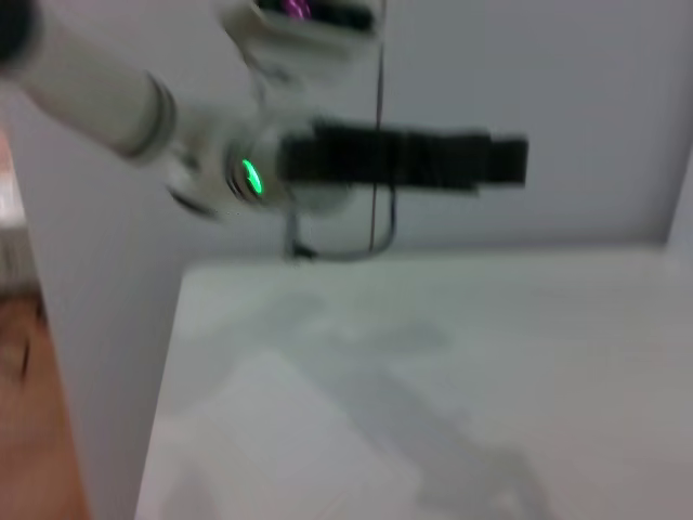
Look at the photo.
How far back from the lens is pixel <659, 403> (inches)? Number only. 22.6
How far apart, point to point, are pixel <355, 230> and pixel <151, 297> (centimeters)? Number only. 26.2
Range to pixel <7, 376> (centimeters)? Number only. 168.3
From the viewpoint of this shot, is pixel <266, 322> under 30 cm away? no
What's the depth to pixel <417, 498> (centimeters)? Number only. 45.6
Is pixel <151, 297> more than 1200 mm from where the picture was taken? no
